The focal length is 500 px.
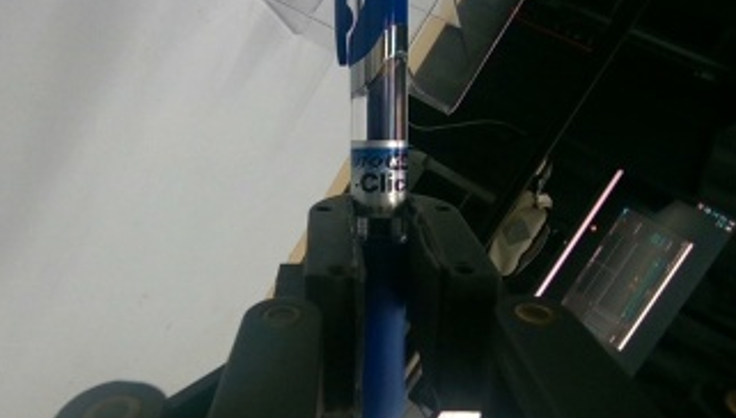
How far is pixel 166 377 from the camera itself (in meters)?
0.369

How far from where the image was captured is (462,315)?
0.076 metres

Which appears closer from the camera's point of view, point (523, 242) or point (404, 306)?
point (404, 306)

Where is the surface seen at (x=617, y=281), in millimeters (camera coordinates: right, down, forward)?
(987, 287, 2043)

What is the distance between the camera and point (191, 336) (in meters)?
0.369

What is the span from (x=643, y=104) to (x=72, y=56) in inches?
99.84

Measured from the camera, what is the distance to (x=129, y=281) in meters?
0.271

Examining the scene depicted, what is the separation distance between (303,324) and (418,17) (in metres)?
0.167

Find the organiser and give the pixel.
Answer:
[423,26]

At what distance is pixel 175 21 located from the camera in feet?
0.675

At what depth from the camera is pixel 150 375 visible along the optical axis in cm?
34.8

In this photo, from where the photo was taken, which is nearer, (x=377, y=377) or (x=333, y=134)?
(x=377, y=377)

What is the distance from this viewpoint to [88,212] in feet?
0.718

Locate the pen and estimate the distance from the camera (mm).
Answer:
[377, 106], 84 mm

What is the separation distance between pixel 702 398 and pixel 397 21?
6.6 centimetres

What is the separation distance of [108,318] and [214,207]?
8.7 centimetres

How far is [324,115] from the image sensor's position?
36.3 centimetres

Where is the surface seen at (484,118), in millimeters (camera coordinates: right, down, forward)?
(504, -394, 2208)

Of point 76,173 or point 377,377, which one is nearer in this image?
point 377,377
